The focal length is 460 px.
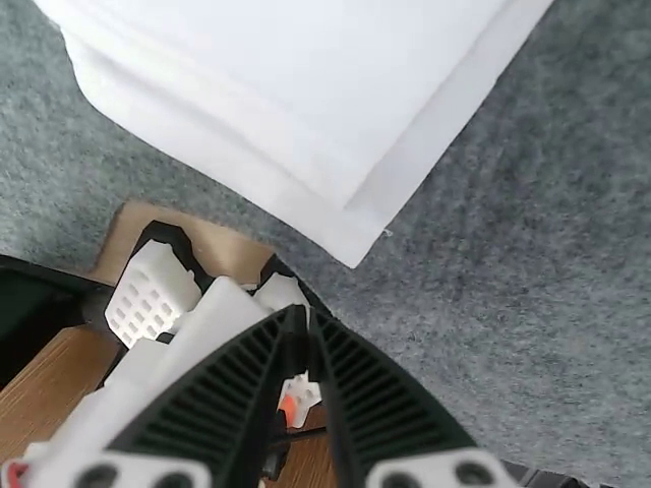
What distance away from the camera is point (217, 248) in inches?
7.55

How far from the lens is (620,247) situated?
5.29 inches

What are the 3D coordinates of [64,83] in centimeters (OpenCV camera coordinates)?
(-9.3, -5.6, 15.9)

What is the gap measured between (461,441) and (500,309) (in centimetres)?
8.7

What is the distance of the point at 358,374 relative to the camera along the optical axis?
0.330ft

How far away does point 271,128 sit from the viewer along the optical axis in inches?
5.58

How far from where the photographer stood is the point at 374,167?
14.0 cm

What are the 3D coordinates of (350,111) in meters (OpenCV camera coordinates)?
(0.004, -0.039, 0.133)

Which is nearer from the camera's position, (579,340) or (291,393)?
(579,340)

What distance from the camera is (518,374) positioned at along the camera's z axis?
0.579 feet

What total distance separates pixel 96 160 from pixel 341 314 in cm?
11.1

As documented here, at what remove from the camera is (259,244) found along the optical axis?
0.183 meters

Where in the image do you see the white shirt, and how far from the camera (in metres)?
(305,82), 0.132 metres

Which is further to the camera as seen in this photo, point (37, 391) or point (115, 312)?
point (37, 391)

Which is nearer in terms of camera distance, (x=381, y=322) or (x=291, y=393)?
(x=381, y=322)

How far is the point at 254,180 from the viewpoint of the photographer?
6.00 inches

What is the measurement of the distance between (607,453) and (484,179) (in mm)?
141

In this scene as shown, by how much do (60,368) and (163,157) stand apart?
15.2 cm
